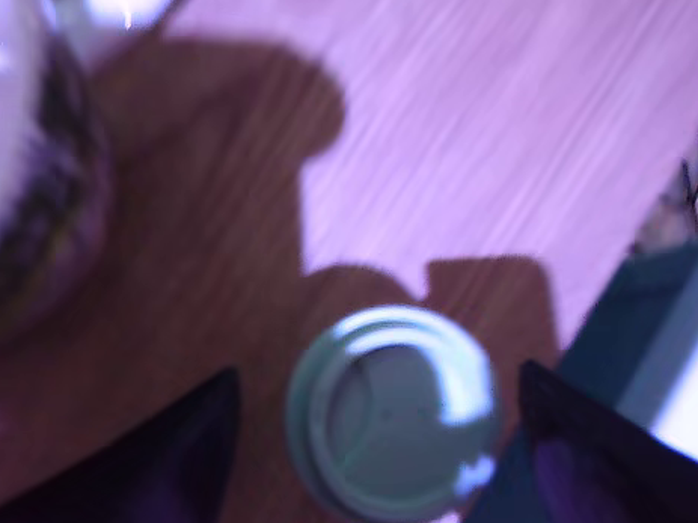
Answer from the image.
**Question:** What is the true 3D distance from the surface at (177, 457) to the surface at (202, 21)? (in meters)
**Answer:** ~0.099 meters

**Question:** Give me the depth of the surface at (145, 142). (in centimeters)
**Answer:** ~14.9 centimeters

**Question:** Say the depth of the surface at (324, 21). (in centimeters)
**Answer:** ~15.7 centimeters

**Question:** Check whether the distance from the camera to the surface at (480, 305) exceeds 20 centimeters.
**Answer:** nope

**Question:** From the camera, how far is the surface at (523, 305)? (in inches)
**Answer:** ~6.3 inches

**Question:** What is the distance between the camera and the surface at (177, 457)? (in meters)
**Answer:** ~0.098 meters

